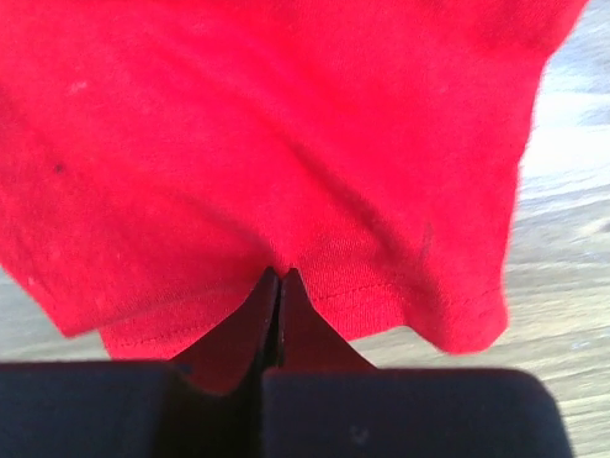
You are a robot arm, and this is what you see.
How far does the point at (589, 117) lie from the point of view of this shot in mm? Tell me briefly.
142 mm.
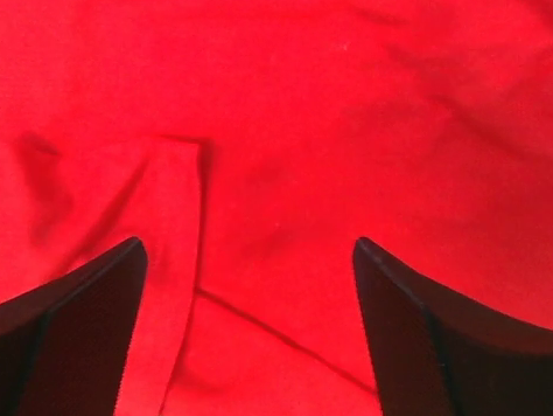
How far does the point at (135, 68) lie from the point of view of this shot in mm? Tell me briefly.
205 mm.
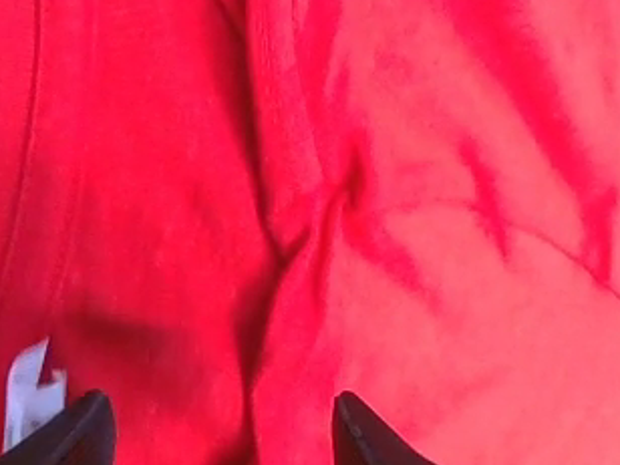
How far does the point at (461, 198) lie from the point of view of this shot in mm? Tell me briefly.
199 mm.
